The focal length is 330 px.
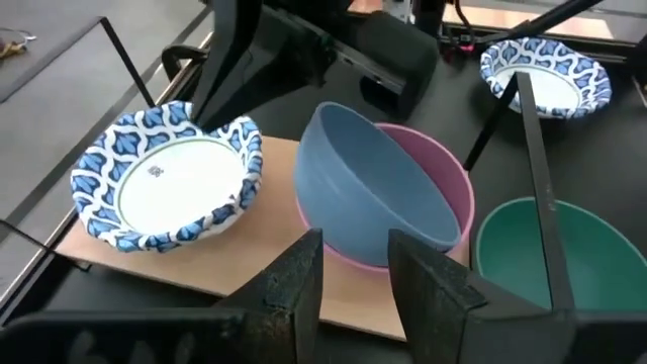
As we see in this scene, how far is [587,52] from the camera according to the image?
587mm

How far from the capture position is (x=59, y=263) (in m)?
0.352

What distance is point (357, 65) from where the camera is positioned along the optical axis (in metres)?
0.167

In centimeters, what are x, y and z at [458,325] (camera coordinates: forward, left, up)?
(6.0, -2.4, -2.6)

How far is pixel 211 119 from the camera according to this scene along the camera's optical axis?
7.33 inches

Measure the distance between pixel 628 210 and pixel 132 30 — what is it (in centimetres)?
287.2

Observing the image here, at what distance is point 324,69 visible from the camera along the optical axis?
0.188 m

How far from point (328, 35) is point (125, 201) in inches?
11.12

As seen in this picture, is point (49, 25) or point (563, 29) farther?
point (49, 25)

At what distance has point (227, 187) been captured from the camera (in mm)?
352

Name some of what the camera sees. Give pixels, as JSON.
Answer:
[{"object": "pink bowl", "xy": [458, 188]}]

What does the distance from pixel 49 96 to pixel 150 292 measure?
224.9 cm

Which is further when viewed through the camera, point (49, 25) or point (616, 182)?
point (49, 25)

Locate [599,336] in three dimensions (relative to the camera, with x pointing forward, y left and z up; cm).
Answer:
(3.5, -3.0, -1.6)

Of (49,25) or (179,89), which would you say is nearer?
(179,89)

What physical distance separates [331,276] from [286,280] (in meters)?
0.254

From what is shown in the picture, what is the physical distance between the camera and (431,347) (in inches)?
2.85

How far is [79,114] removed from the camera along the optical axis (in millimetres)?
1838
